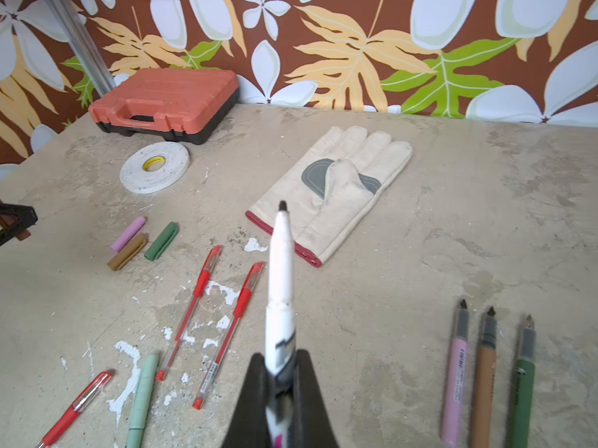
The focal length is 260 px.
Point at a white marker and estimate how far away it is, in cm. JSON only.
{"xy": [279, 310], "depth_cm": 9.1}
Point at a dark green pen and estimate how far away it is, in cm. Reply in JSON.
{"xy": [526, 356], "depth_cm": 22.5}
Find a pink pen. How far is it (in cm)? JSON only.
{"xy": [458, 355], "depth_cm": 23.0}
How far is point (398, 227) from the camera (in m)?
0.329
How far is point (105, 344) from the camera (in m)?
0.287
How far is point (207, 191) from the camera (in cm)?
41.6
